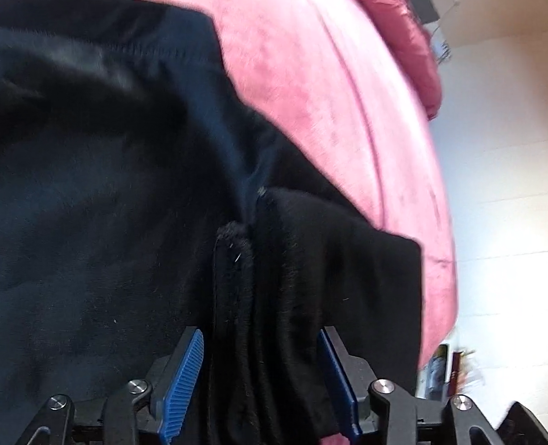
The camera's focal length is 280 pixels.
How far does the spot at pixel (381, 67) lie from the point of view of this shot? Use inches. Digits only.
23.5

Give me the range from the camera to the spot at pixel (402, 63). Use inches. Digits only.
38.2

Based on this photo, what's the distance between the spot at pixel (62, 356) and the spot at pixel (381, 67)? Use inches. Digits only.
30.5

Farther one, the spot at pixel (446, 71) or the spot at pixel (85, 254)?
spot at pixel (446, 71)

